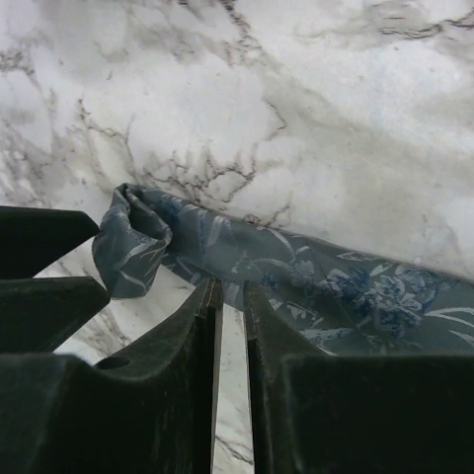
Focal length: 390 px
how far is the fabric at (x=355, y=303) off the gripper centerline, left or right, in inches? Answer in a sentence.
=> That's 1.9in to the right.
